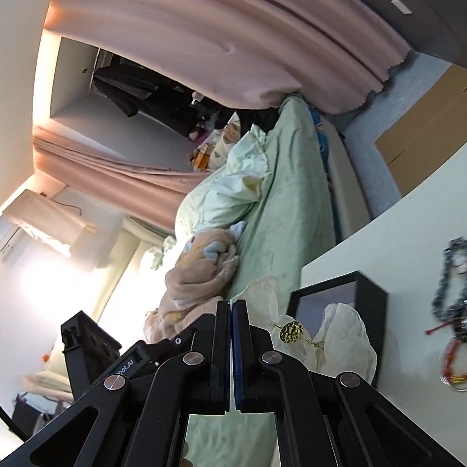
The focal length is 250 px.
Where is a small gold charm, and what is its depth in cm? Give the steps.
Location: (290, 331)
Edges: (280, 338), (303, 326)
Size in the image = sqrt((303 - 280)^2 + (338 - 326)^2) = 26 px
Actual size ≈ 1.5 cm
Depth = focal length * actual size / size in the image = 250 * 1.5 / 26 = 14.4 cm
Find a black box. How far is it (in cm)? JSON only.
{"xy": [367, 298], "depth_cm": 20.2}
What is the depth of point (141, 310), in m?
2.003
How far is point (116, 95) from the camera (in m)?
1.773
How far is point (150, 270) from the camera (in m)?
2.085
